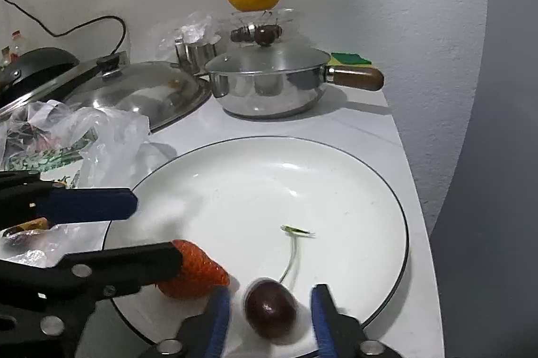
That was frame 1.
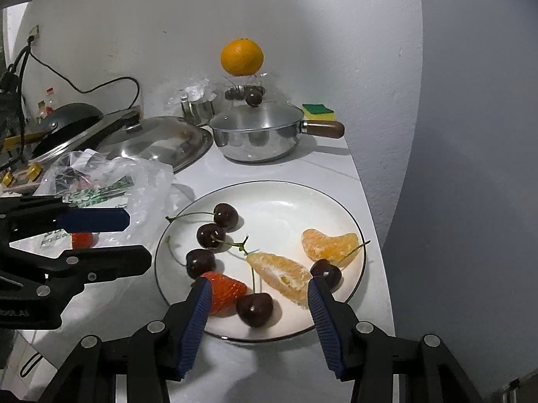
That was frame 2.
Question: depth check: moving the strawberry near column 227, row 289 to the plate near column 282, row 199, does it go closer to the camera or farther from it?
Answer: farther

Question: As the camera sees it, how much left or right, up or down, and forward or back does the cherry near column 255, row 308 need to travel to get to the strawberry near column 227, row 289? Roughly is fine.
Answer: left: 2 cm; up: 1 cm; forward: 1 cm

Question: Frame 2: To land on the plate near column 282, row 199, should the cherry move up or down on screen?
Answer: up

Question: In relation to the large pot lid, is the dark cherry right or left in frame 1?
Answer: right

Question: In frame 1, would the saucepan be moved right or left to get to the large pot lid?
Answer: left

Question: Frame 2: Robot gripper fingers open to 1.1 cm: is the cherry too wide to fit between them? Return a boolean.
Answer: true

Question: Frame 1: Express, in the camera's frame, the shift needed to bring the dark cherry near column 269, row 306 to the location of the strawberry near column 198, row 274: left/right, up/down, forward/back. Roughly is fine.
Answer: left: 4 cm; up: 1 cm; forward: 3 cm

